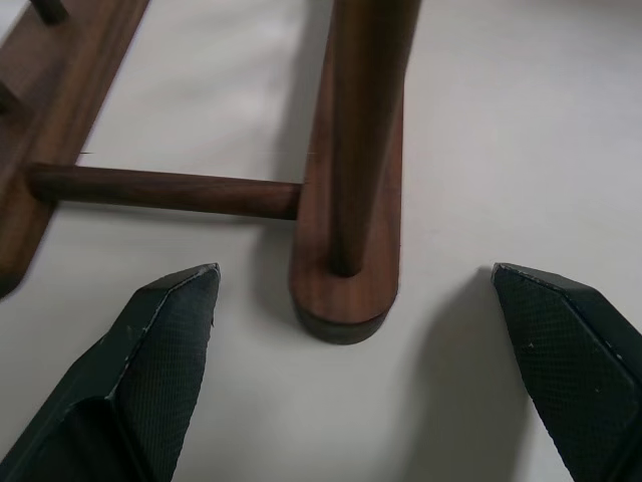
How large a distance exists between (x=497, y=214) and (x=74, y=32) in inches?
6.18

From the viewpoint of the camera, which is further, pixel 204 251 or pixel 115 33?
pixel 115 33

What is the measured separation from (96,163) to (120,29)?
0.061 m

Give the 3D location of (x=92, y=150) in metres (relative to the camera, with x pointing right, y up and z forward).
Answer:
(-0.076, 0.031, 0.130)

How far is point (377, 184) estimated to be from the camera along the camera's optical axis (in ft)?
0.213

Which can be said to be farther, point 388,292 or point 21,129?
point 21,129

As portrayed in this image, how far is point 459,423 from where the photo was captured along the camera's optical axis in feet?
0.309

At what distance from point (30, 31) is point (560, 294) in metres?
0.184

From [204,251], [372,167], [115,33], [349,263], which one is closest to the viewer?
[372,167]

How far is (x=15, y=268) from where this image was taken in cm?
10.8

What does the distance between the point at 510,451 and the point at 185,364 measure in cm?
7.6

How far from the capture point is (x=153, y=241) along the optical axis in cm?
11.4

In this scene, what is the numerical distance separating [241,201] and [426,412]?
2.81 inches

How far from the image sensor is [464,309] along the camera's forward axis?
0.106 metres

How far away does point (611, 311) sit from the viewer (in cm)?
6.9

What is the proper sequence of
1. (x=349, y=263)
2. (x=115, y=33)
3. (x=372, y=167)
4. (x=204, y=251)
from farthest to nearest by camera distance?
(x=115, y=33)
(x=204, y=251)
(x=349, y=263)
(x=372, y=167)

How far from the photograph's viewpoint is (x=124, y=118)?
0.448 ft

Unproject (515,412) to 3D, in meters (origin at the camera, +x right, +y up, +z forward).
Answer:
(0.047, -0.041, 0.095)

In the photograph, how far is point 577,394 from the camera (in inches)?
2.71

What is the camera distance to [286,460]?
90mm

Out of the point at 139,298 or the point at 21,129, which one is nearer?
the point at 139,298

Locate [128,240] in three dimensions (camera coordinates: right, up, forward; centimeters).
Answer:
(-5.5, 0.1, 11.4)

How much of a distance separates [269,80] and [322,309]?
0.093 m
